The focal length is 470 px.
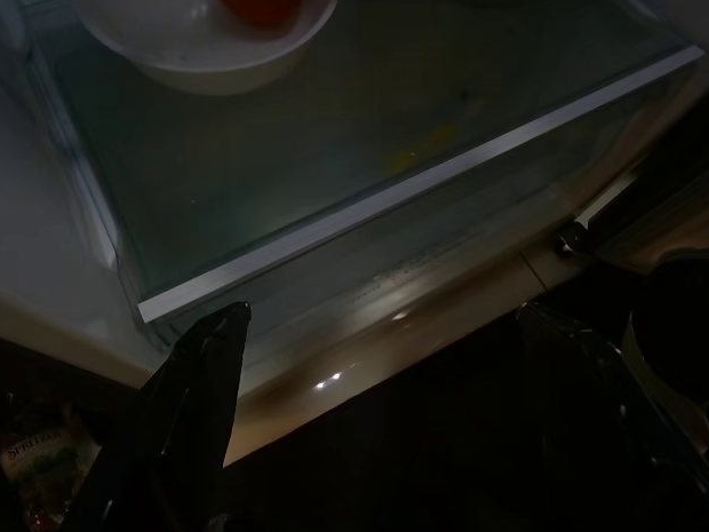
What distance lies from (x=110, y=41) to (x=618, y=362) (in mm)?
257

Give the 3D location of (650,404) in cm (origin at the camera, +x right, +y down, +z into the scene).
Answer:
(4.5, 2.1, 6.9)

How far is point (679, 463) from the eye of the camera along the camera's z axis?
6.2cm

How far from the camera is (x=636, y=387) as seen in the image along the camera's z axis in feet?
0.238

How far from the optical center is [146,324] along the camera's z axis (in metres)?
0.223

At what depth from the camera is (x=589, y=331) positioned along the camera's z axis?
86mm

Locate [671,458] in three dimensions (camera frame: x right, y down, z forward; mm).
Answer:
(44, 27, 63)

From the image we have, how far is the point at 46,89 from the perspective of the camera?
0.807 feet

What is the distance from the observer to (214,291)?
0.235 m

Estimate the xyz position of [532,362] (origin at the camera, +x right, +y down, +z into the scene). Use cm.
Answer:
(3.8, 2.1, 9.9)

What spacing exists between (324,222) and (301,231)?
13 mm

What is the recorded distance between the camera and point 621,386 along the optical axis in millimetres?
73

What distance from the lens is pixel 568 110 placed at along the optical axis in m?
0.295

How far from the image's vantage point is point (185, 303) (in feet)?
0.755

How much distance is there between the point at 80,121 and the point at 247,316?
0.704 ft
